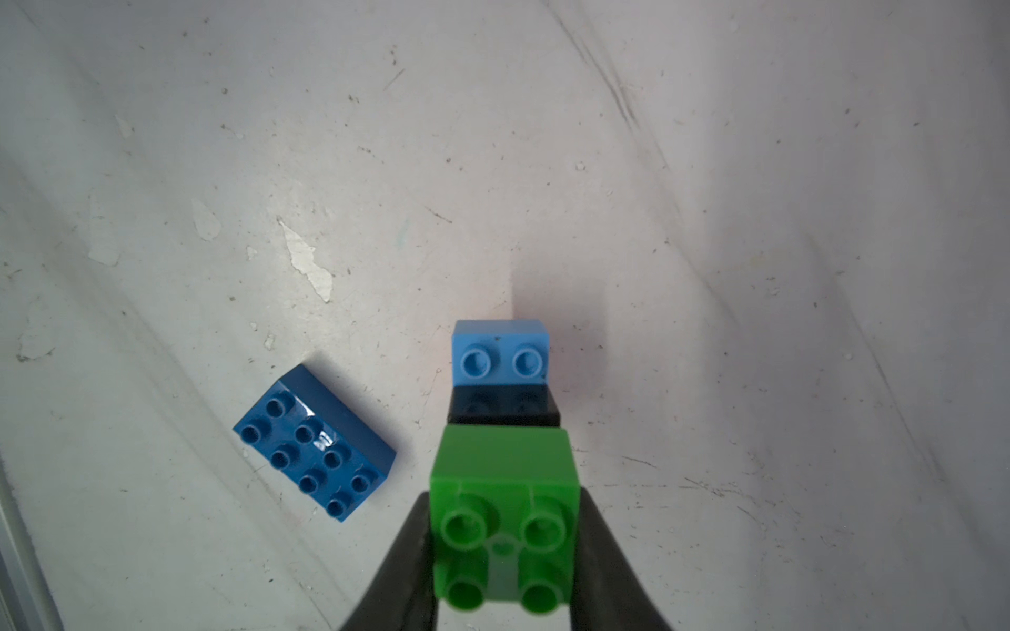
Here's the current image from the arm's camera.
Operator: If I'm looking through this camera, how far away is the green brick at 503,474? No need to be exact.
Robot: Looks like 7 cm.
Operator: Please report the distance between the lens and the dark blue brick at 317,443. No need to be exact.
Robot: 16 cm.
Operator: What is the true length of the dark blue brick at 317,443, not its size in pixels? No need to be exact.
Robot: Maybe 6 cm.
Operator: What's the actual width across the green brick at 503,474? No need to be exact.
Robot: It's about 3 cm across.
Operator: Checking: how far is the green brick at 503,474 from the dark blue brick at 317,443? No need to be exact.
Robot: Somewhere around 12 cm.
